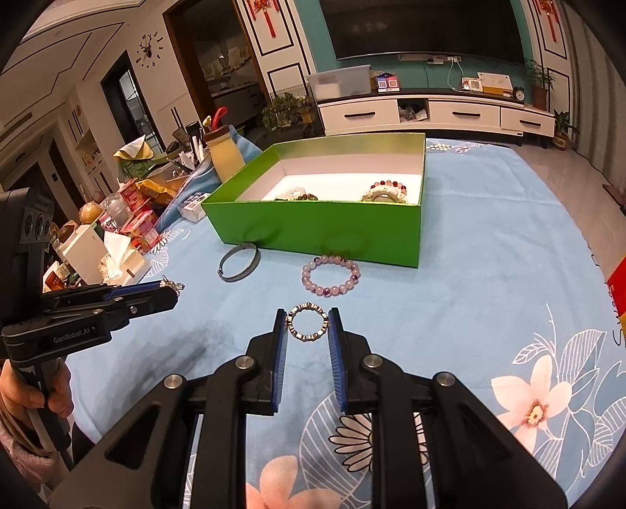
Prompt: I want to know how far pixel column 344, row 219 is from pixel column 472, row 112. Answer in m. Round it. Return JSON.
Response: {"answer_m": 1.85}

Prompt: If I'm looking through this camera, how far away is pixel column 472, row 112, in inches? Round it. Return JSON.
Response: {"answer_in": 49}

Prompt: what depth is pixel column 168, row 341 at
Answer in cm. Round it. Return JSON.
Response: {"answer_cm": 23}

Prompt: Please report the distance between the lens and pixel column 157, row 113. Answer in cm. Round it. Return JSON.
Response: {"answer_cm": 221}

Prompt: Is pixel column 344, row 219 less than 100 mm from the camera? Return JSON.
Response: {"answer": false}

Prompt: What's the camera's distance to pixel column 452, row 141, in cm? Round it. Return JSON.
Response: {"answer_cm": 43}

